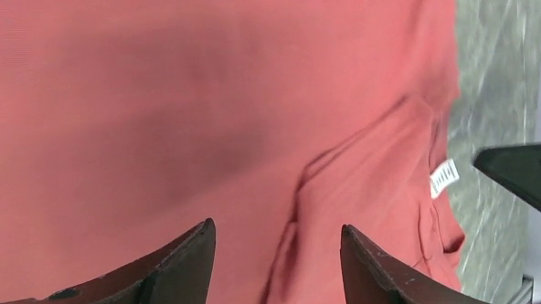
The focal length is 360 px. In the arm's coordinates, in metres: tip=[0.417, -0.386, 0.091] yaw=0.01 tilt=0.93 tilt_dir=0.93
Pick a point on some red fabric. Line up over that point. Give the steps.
Red fabric: pixel (269, 101)
Spot straight below the gripper: (201, 199)
Offset right in the picture ≈ 0.045 m
Offset up in the picture ≈ 0.056 m
Picture right, in the arm's axes = (cos(yaw), sin(yaw)) = (cos(0.01), sin(0.01)) = (1.000, 0.010)
Picture up, in the arm's axes = (-sin(yaw), cos(yaw)) = (-0.010, 1.000)
Move = offset right × picture right + offset up × picture up = 0.045 × (1.000, 0.010) + 0.056 × (-0.010, 1.000) = (0.044, 0.056) m
Target = tip + move = (0.417, -0.386) + (0.044, 0.056) = (0.461, -0.330) m
Length of the move = √(0.044² + 0.056²) = 0.071 m
Lined up before moving (within 0.02 m)? 0.071 ≥ 0.02, so no
